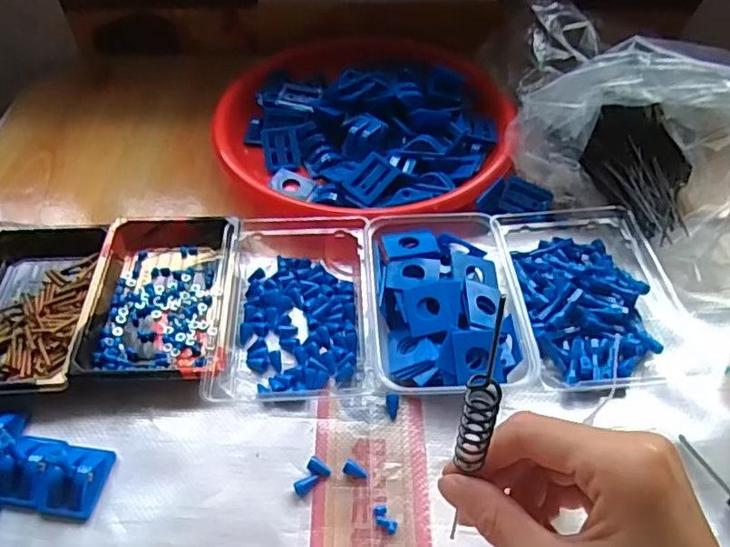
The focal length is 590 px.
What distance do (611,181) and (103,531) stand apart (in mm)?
476

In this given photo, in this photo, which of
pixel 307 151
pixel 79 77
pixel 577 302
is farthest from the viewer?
pixel 79 77

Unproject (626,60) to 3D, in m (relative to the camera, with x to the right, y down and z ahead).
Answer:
(0.234, -0.191, 0.528)

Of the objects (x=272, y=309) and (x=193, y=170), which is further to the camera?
(x=193, y=170)

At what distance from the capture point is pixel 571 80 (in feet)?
1.798

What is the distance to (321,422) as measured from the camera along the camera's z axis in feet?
1.361

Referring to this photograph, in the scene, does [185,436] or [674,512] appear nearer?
[674,512]

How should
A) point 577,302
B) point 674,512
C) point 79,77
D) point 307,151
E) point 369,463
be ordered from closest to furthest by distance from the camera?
point 674,512
point 369,463
point 577,302
point 307,151
point 79,77

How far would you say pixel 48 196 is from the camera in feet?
1.922

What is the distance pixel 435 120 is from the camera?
0.595 meters

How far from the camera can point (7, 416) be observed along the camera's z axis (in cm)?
41.3

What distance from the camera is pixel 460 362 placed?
413 mm

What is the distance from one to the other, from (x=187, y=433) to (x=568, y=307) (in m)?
0.295

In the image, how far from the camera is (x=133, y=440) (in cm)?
40.8

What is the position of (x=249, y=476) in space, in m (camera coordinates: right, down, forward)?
(-0.076, 0.134, 0.390)

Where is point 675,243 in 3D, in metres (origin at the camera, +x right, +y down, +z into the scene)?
(0.262, -0.026, 0.499)

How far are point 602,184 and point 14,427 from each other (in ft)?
1.656

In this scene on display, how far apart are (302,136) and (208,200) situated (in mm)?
116

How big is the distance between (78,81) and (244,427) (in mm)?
510

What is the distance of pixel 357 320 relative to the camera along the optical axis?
18.40 inches

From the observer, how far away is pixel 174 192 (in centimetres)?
58.4

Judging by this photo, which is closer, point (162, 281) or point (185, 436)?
point (185, 436)

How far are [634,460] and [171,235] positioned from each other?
43.0cm
